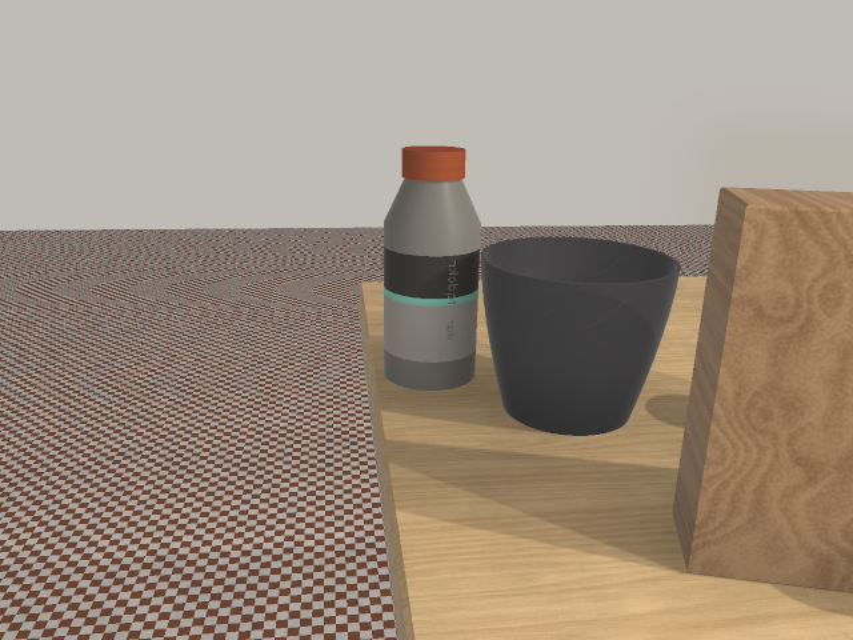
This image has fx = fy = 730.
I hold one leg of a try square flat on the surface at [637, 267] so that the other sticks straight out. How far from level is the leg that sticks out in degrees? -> 6
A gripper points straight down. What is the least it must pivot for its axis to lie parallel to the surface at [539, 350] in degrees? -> 10
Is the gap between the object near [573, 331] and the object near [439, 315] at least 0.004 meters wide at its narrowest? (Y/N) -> Y
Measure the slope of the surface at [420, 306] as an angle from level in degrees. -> 90
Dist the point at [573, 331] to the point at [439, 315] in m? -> 0.077
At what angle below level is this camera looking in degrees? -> 19
